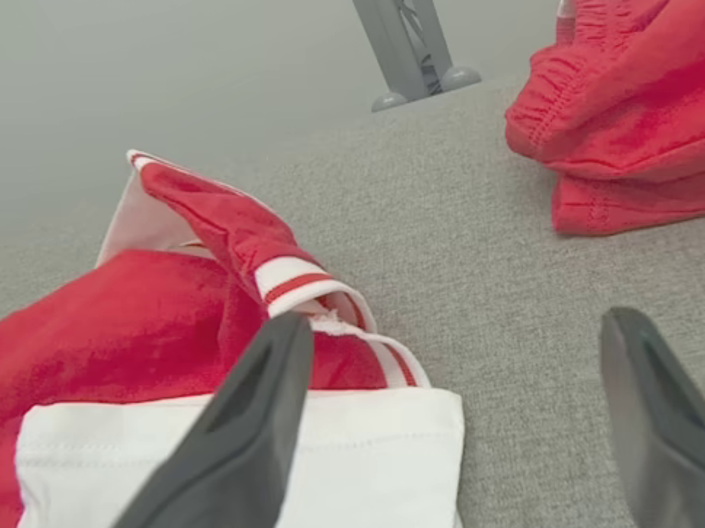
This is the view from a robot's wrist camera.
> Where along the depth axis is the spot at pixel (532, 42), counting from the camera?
I'd say 64.1 centimetres.
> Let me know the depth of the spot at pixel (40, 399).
Roughly 24.3 centimetres from the viewpoint.
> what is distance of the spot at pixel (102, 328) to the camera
The spot at pixel (102, 328) sits about 24.7 centimetres away.
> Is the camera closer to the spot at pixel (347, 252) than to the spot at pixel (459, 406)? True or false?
false
